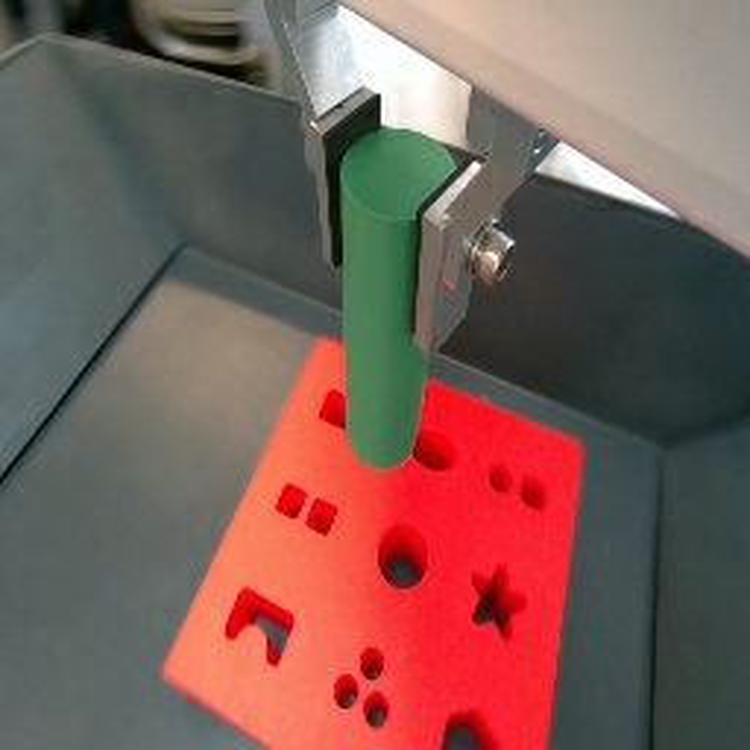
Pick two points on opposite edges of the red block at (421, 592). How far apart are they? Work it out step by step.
Actual size ≈ 22.6 cm
Endpoints: (236, 516), (556, 649)
Apparent size = √((556 - 236)² + (649 - 516)²) = 347 px
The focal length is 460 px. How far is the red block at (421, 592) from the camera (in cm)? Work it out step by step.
Distance = focal length · actual size / apparent size = 460 · 22.6 / 347 = 30.0 cm
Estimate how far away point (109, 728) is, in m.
0.316
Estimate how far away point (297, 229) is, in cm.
46.8
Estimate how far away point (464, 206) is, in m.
0.109
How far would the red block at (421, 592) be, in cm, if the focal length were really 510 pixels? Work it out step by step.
Distance = focal length · actual size / apparent size = 510 · 22.6 / 347 = 33.2 cm
